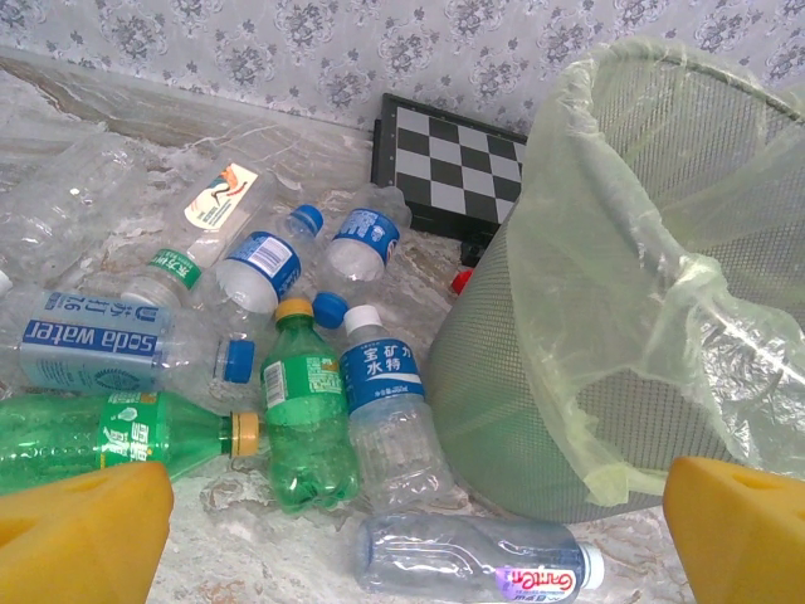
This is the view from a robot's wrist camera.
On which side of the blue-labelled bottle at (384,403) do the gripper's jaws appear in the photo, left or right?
right
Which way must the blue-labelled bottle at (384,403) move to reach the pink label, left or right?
right
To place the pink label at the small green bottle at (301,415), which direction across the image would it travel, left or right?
left
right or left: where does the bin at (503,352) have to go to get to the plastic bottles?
left
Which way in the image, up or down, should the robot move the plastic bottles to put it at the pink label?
down
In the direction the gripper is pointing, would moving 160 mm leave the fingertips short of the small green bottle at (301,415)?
yes
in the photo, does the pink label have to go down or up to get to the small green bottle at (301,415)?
up
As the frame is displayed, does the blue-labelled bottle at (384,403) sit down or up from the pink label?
up
